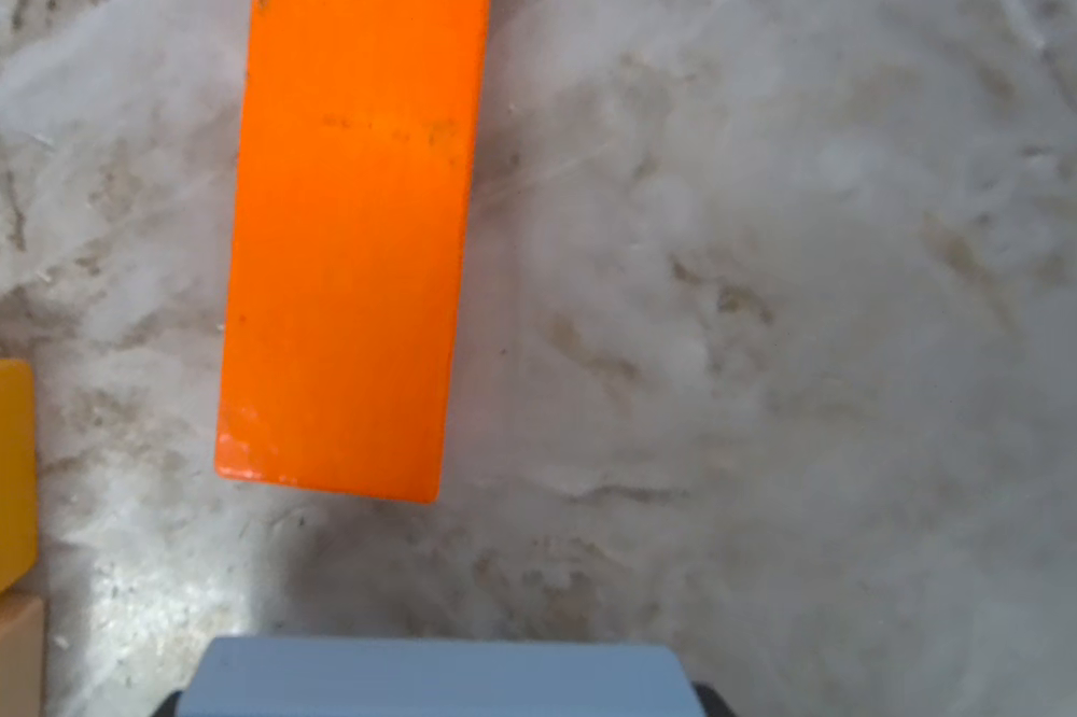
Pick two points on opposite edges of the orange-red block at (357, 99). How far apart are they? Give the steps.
Physical size ≈ 2.9 cm
Edge pixels: (245, 88), (479, 111)
Size in the image = sqrt((479 - 245)^2 + (111 - 88)^2) = 235 px
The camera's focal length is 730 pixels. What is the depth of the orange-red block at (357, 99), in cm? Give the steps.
Depth = focal length * physical size / size in the image = 730 * 2.9 / 235 = 9.0 cm
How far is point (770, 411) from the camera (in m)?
0.104
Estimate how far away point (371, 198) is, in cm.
8.9
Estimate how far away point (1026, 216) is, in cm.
10.0
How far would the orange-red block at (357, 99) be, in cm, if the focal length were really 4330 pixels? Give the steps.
Depth = focal length * physical size / size in the image = 4330 * 2.9 / 235 = 53.4 cm
